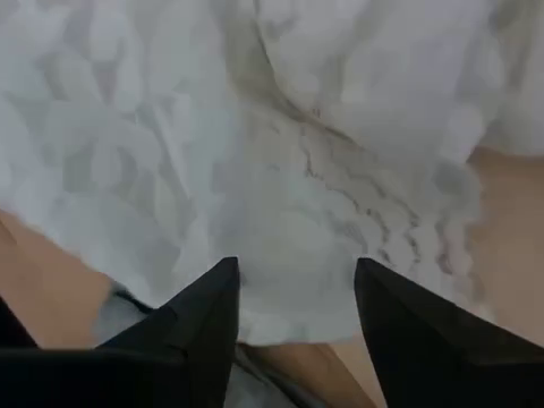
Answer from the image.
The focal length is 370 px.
[INFO] more distant: point (175, 64) or point (504, 271): point (175, 64)
[INFO] lens-to-white crinkly cloth located at (273, 149) distance (inches): 6
[INFO] farther of point (453, 78) and point (160, 229): point (160, 229)
[INFO] camera depth of point (521, 271) (inches): 5
[INFO] point (160, 229) ↔ point (525, 320) distance (inches): 6
